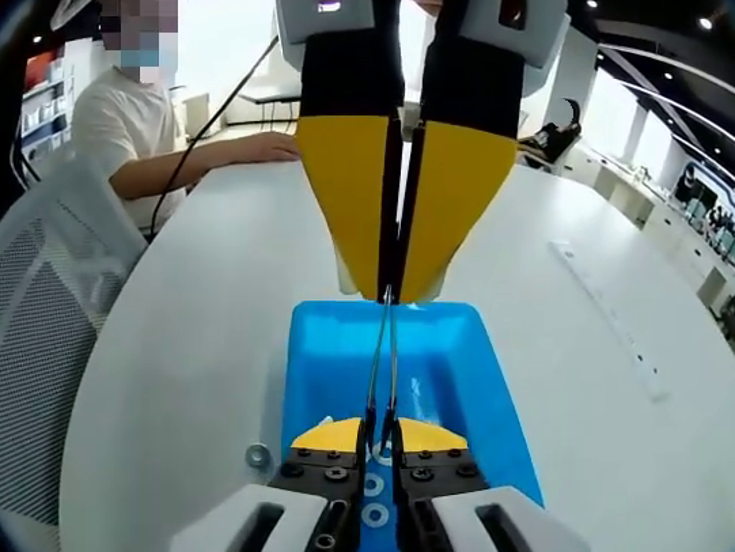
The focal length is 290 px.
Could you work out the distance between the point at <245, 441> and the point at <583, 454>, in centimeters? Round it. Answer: ~25 cm
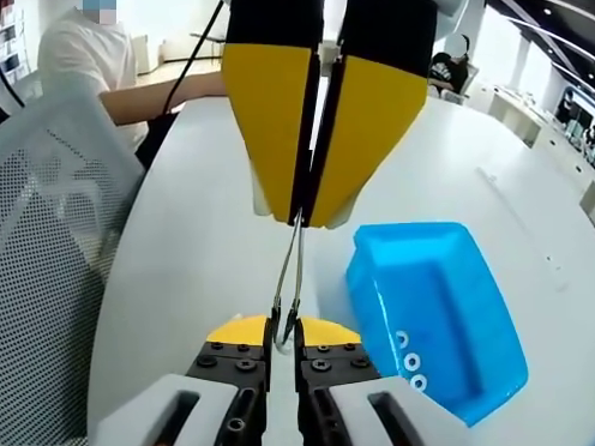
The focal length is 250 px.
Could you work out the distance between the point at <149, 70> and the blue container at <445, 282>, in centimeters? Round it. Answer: ~425 cm
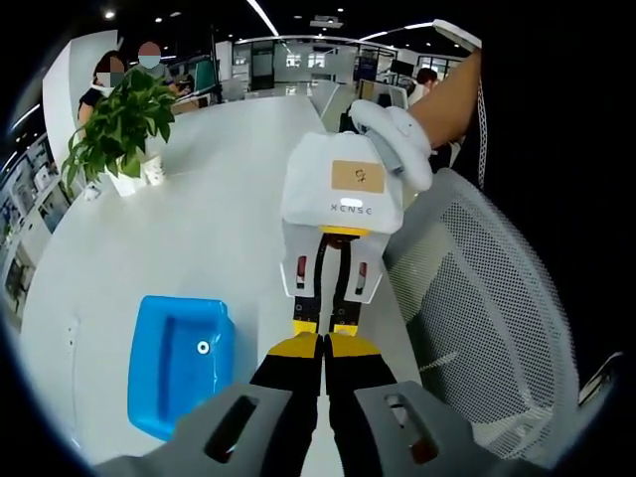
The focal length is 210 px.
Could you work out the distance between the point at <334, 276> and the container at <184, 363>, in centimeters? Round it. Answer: ~23 cm
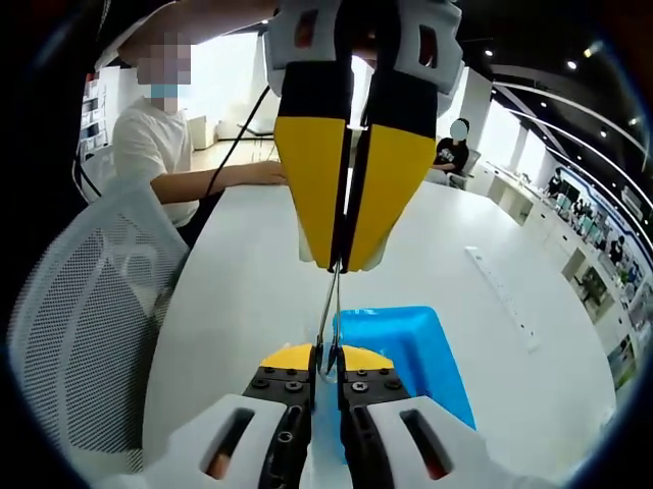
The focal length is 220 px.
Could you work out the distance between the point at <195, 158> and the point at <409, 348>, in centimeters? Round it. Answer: ~369 cm
